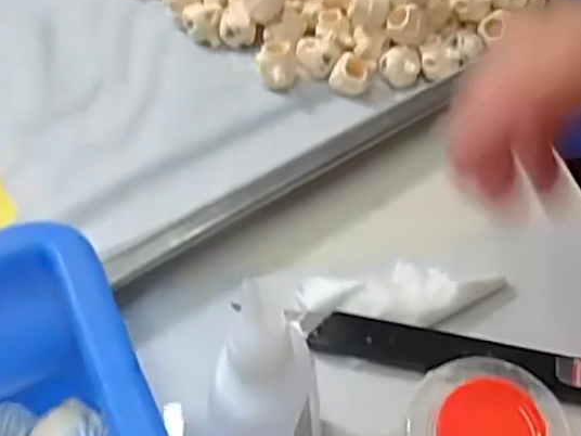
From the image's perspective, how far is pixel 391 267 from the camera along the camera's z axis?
27.2 cm

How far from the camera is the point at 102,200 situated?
0.986ft

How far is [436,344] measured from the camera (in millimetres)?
247

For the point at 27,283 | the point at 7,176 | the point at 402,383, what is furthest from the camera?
the point at 7,176

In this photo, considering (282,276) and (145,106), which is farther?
(145,106)

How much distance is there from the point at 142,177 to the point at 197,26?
0.097m

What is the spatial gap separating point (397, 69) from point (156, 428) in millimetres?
226

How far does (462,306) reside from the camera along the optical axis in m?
0.257

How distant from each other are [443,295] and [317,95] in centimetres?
13.3

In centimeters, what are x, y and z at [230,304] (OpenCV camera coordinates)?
(-2.2, 3.2, 26.4)

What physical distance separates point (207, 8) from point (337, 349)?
7.92 inches

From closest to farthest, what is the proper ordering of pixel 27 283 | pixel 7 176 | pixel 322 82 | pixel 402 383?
pixel 27 283 → pixel 402 383 → pixel 7 176 → pixel 322 82

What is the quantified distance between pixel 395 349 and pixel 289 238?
0.071 m

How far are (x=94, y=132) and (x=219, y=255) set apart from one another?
0.093 m

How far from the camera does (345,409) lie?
24.4 cm

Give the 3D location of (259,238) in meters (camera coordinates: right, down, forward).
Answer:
(-0.012, 0.008, 0.289)

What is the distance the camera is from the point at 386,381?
24.8cm

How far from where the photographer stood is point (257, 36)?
14.02 inches

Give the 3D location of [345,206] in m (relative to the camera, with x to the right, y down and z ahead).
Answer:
(0.025, -0.005, 0.300)

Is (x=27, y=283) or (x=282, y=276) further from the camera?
(x=282, y=276)

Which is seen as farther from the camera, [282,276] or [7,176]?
[7,176]

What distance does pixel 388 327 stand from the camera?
0.824 feet

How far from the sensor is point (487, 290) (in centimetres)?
26.2
